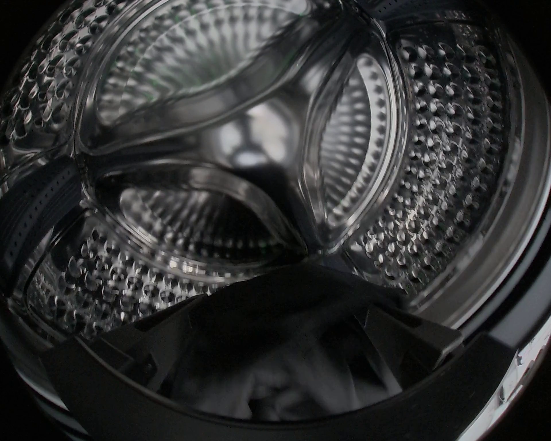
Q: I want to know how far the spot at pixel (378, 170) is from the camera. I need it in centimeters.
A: ~24.4 cm
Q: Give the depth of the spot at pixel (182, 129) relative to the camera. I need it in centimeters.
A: ~11.6 cm
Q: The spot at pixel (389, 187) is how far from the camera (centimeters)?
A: ~23.0 cm
